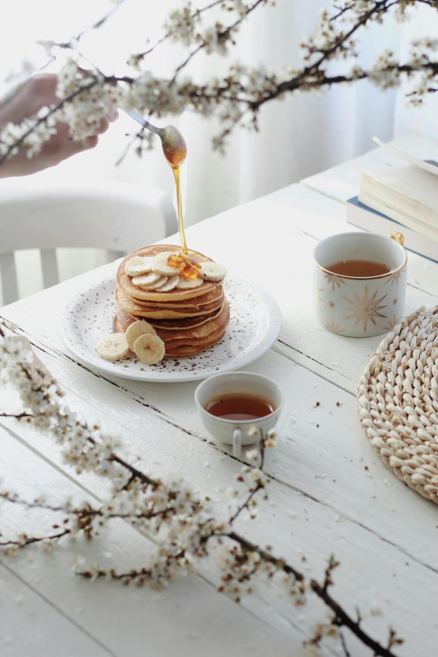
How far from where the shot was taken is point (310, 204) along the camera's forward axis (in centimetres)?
143

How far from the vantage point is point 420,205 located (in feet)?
3.88

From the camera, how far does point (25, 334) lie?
3.42ft

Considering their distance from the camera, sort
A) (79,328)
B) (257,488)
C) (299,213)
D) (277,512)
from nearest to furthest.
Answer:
(257,488), (277,512), (79,328), (299,213)

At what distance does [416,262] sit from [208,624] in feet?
2.58

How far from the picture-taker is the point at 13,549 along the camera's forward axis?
700 millimetres

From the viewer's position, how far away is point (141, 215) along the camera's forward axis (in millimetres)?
1482

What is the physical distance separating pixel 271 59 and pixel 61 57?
56.0 inches

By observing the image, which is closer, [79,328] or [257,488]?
[257,488]

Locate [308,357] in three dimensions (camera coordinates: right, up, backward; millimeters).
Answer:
(127, -41, -999)

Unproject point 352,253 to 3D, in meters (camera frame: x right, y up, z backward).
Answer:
(0.21, 0.12, -1.08)

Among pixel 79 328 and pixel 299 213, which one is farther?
pixel 299 213

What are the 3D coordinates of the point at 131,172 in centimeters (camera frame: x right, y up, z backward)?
(-24, 43, -194)

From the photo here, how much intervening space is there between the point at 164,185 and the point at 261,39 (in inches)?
18.1

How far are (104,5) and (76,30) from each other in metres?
0.09

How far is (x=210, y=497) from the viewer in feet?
2.50

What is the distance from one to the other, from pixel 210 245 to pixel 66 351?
386 mm

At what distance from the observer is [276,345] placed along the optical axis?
102cm

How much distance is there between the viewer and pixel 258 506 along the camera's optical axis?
0.75 m

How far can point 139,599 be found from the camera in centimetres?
66

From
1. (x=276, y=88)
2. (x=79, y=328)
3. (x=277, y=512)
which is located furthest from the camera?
(x=79, y=328)

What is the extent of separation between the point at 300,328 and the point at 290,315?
0.04m

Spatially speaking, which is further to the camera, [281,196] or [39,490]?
[281,196]
